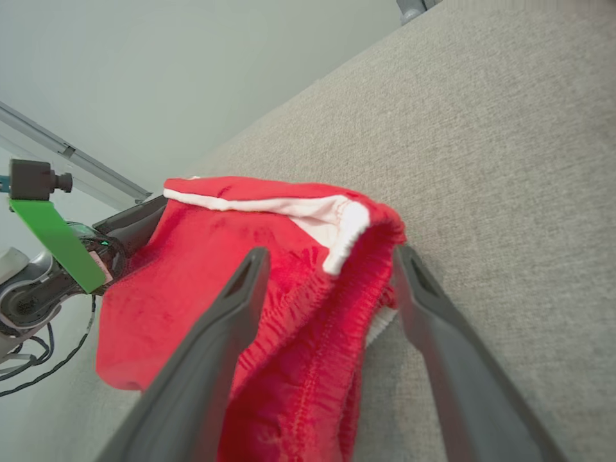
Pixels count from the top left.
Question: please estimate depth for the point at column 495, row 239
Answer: 11.8 cm

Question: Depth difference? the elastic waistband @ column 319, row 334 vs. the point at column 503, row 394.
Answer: 5.1 cm

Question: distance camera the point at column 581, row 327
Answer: 9.0 cm

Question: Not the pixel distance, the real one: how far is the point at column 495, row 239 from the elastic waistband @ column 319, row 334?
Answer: 7.6 cm

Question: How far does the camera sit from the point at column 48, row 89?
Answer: 79.9 cm

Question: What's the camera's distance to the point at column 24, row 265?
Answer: 26.4 cm

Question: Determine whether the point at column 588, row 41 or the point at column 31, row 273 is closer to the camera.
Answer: The point at column 588, row 41

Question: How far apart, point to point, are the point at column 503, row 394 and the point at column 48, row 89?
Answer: 109.1 cm

